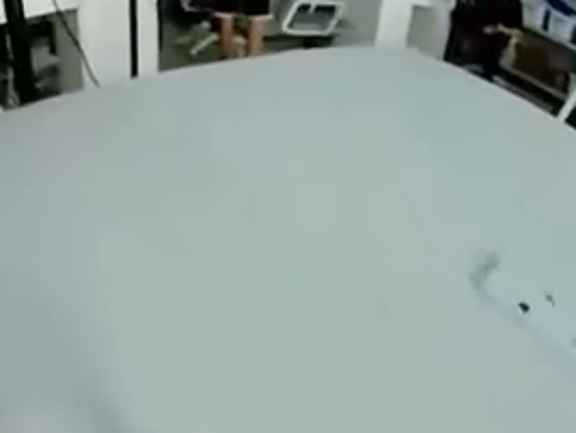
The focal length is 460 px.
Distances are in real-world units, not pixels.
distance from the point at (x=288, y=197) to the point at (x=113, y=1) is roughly 1776 mm
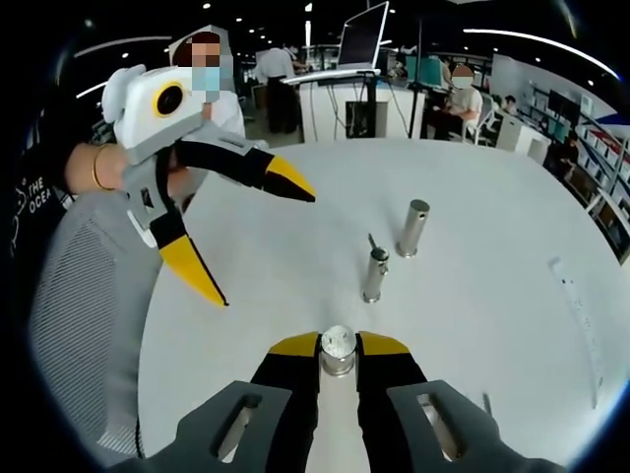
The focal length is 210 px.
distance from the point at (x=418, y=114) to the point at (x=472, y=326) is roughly 2063 mm
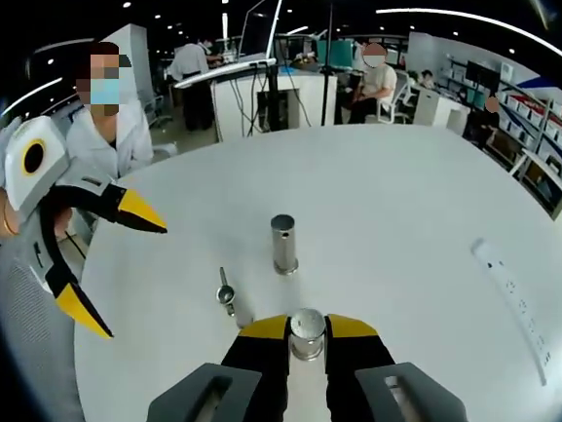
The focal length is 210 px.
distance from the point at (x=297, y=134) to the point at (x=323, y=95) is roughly 1414 mm
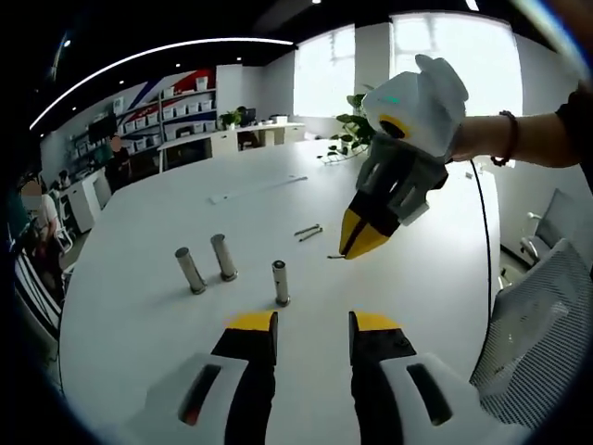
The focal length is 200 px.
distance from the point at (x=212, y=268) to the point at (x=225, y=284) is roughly 42 mm
